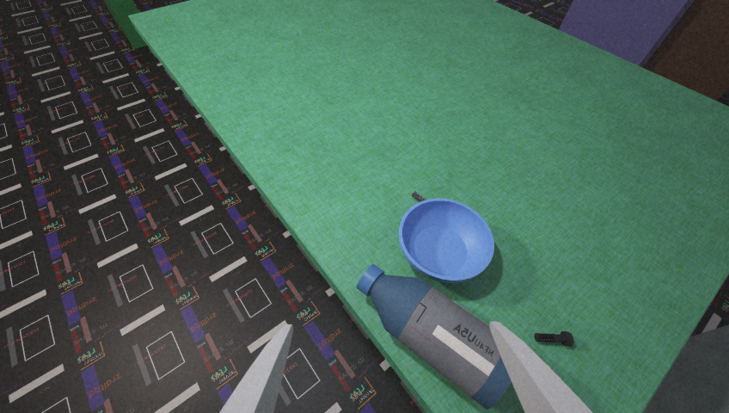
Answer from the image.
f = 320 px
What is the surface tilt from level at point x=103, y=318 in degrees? ~0°
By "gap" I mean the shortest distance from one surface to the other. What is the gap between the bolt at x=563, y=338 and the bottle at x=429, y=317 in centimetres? ~3.9 cm
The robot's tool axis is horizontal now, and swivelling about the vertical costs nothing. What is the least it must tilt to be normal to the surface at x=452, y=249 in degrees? ~90°
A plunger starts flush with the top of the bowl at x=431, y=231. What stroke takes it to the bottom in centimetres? ~2.9 cm
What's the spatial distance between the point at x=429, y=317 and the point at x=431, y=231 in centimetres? ~13.2 cm
